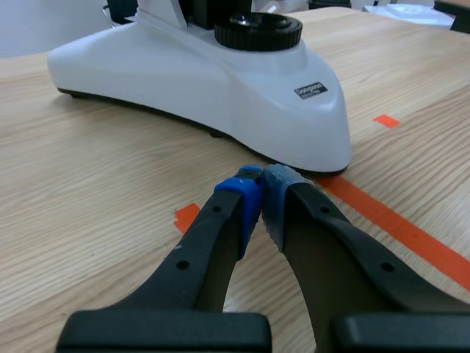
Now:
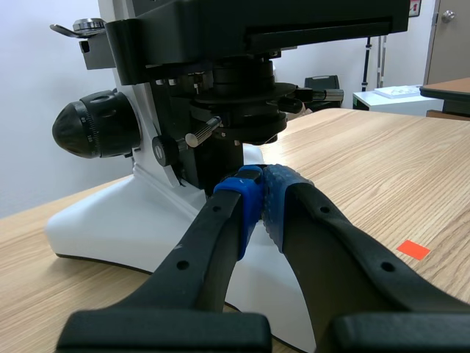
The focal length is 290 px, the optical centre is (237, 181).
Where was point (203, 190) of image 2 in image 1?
[212, 30]
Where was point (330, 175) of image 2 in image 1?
[325, 62]
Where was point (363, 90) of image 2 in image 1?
[375, 4]
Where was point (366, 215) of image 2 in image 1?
[352, 95]
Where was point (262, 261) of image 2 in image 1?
[261, 84]
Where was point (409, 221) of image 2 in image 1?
[389, 103]
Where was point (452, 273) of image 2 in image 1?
[413, 139]
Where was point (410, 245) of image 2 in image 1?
[385, 118]
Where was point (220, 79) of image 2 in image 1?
out of view
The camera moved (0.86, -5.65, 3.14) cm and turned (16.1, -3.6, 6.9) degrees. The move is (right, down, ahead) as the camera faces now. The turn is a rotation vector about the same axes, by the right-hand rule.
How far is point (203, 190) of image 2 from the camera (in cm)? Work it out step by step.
Match in image 1: (212, 30)
Lens distortion: small
Without the rotation = (212, 30) rotated by (-16.1, 3.6, -6.9) degrees = (220, 125)
Shift in y = 125 − 190 = -65 px
Pixels from centre = 125 − 181 = -56 px
Depth = (focal length × move down − pixels from centre × move ahead) / shift = (290 × (-5.65) − (-56) × 3.14) / (-65) = (-1638.5 − (-175.84)) / (-65) = -1462.66 / (-65) = 22.5 cm
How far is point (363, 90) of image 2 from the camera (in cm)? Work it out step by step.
Match in image 1: (375, 4)
Lens distortion: small
Without the rotation = (375, 4) rotated by (-16.1, 3.6, -6.9) degrees = (363, 84)
Shift in y = 84 − 90 = -6 px, too small to triangulate
Depth by eye ≈ 244.2 cm
